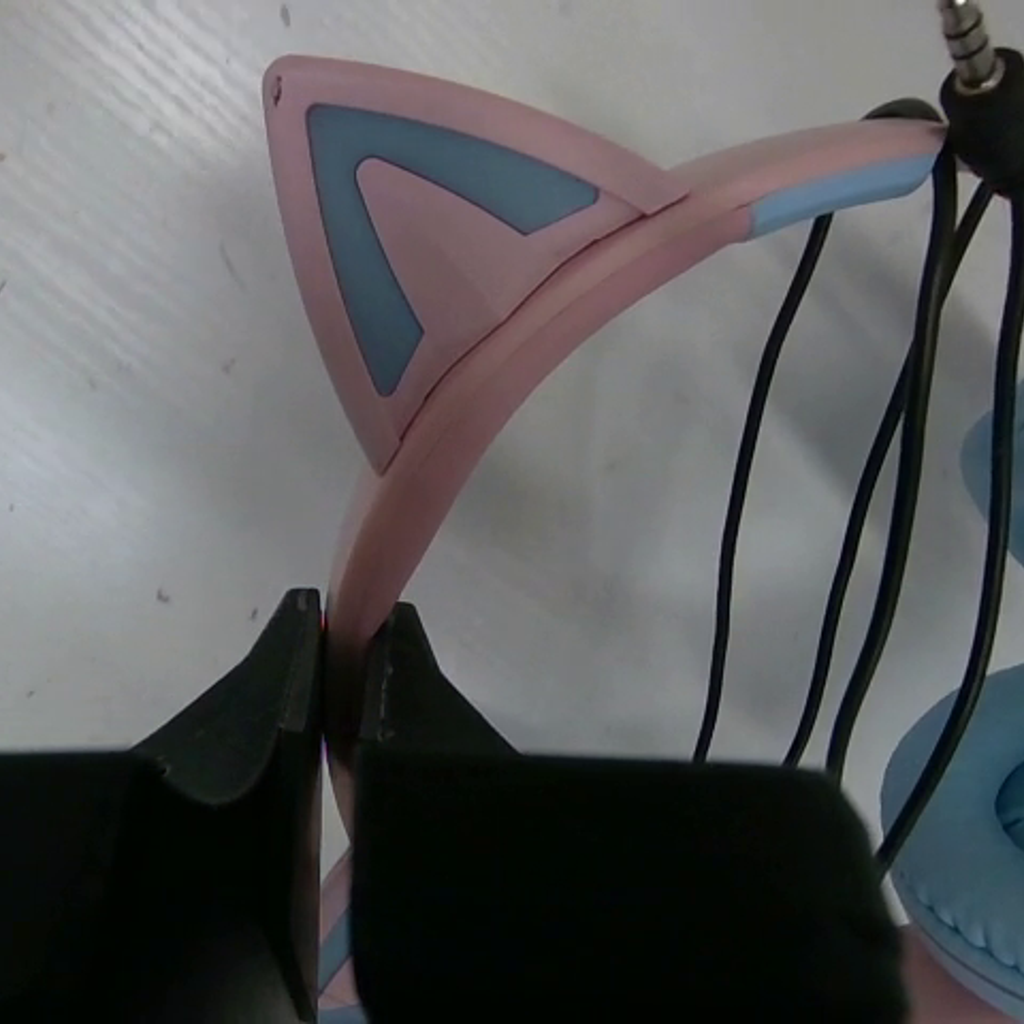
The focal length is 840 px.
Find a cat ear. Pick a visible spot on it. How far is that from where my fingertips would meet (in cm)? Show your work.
Where the fingertips would meet: pixel (354, 613), depth ~ 14.9 cm
Cat ear: pixel (434, 197), depth ~ 10.3 cm
Forward = object depth - fingertip depth = 10.3 - 14.9 = -4.6 cm
Right of the fingertips ~ 1.2 cm
Down from the fingertips ~ -5.6 cm
Distance = sqrt(forward**2 + right**2 + down**2) = sqrt((-4.6)**2 + 1.2**2 + (-5.6)**2) = 7.3 cm
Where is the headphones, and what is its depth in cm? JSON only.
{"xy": [466, 233], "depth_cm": 10.4}
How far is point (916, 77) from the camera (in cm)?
20.7
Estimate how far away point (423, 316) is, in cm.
10.8
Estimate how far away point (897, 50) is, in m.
0.20
